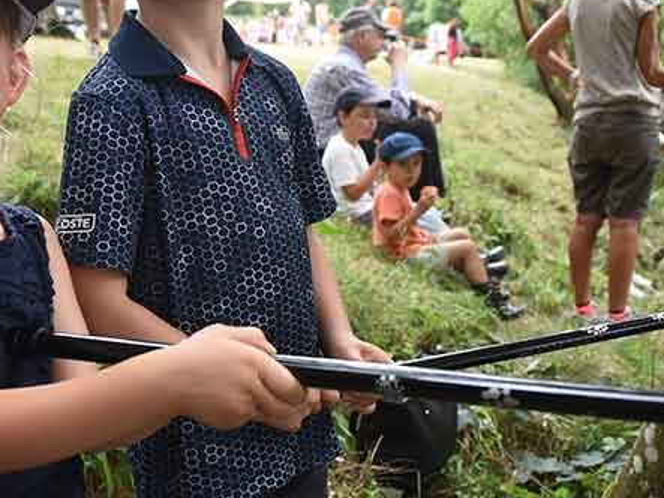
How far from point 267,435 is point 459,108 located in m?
13.4

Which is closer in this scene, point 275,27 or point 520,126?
point 520,126

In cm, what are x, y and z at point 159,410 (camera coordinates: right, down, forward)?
(-20, 18, 117)

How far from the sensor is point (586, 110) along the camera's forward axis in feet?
17.7

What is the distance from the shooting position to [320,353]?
2.07 meters

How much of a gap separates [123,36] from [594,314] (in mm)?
4550

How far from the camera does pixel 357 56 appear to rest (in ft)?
24.2

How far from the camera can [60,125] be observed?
6.08 metres

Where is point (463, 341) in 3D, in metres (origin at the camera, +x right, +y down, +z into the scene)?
(0.63, 0.44, 4.94)

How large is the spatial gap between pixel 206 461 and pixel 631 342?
404cm

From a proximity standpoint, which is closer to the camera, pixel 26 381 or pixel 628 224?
pixel 26 381

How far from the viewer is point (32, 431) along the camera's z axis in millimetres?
1187

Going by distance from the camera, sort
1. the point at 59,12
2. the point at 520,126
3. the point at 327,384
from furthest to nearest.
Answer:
the point at 520,126
the point at 59,12
the point at 327,384

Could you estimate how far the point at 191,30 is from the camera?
190 centimetres

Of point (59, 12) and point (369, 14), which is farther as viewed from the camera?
point (59, 12)

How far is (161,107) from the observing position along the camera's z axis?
5.88ft

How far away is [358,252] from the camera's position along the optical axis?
19.3 ft

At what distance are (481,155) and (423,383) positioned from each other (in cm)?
1022

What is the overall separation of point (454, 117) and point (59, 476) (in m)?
12.5

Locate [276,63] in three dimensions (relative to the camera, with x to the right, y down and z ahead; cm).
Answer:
(-11, -38, 209)

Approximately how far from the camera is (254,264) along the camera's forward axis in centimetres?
187

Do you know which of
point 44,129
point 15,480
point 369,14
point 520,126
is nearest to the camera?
point 15,480

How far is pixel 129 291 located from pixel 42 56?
7246 millimetres
